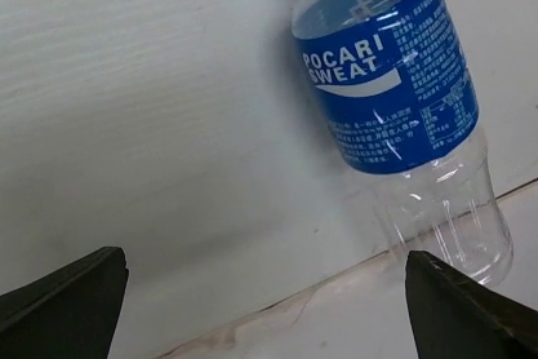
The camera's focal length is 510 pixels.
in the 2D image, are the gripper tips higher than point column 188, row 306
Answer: Yes.
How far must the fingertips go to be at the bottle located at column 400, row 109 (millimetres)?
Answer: The bottle located at column 400, row 109 is 90 mm away.
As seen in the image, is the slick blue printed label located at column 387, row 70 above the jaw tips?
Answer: Yes.
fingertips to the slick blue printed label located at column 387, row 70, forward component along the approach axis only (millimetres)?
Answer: About 78 mm.
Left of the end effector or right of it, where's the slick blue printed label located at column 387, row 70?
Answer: The slick blue printed label located at column 387, row 70? right.
